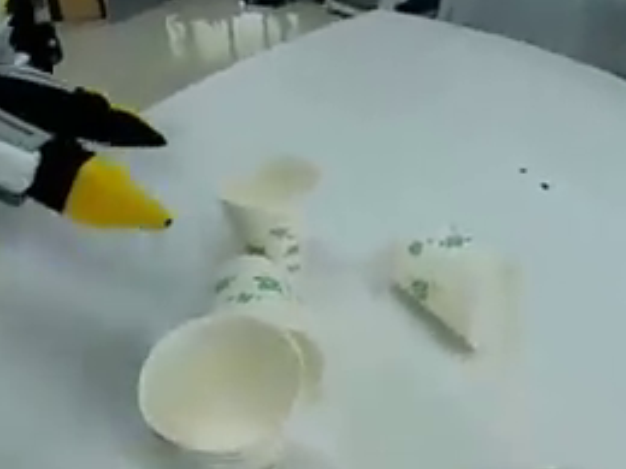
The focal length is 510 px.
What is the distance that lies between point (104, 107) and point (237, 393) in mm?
191

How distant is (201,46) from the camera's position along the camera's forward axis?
3.242m

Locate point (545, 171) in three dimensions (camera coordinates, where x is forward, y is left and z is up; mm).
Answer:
(534, -265, 81)

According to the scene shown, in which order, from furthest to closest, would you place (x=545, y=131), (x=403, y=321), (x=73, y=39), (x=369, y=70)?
(x=73, y=39)
(x=369, y=70)
(x=545, y=131)
(x=403, y=321)

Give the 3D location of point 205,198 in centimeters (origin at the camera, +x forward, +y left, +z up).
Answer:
(48.1, 10.3, 3.6)

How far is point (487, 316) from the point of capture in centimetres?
32.4

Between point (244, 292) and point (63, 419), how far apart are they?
0.151 metres

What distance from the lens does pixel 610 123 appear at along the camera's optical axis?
0.668 m

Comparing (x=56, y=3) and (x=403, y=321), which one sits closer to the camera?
(x=403, y=321)

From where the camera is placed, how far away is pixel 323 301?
372 millimetres

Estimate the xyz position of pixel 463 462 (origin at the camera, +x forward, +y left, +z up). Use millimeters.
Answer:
(268, -93, -132)

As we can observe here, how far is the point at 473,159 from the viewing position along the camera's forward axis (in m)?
0.542

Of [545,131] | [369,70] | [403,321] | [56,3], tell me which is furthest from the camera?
[56,3]

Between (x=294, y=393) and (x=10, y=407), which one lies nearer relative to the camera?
(x=294, y=393)

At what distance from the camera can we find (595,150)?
0.592 metres

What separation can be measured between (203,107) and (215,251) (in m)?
0.312

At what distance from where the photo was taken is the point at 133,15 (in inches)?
169.08

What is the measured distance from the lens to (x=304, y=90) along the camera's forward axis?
690 millimetres

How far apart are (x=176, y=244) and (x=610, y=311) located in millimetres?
375

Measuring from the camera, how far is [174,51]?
10.534 ft

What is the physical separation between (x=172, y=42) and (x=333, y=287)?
3.497 metres

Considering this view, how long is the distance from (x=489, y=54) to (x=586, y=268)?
23.53 inches

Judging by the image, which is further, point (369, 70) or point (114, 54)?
point (114, 54)
